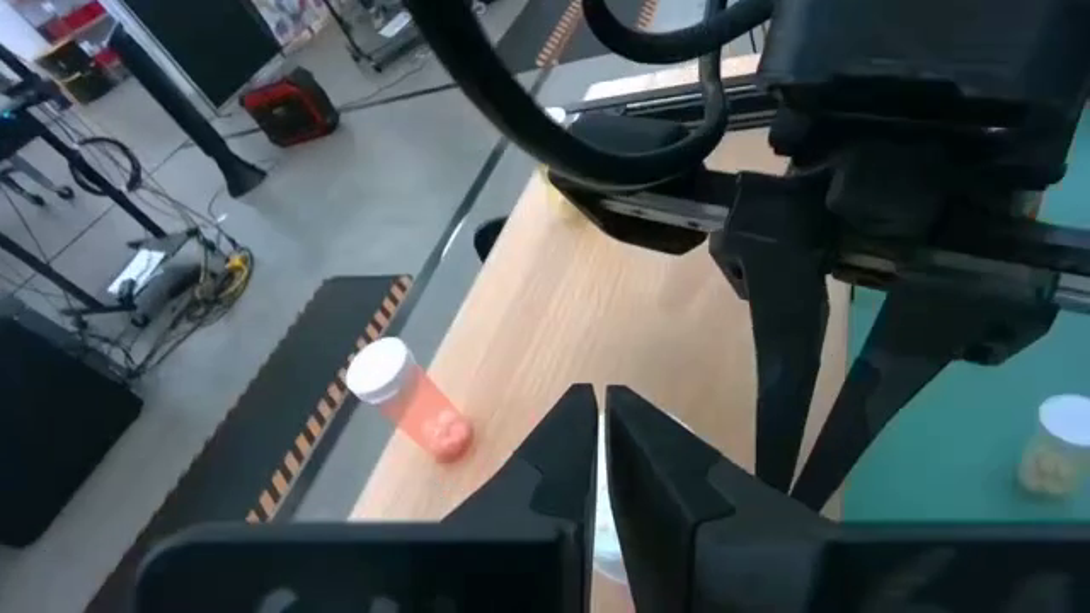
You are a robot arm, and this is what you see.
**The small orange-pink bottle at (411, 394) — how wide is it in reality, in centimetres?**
2.2 cm, roughly.

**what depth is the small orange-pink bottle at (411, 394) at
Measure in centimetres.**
About 21.4 cm from the camera.

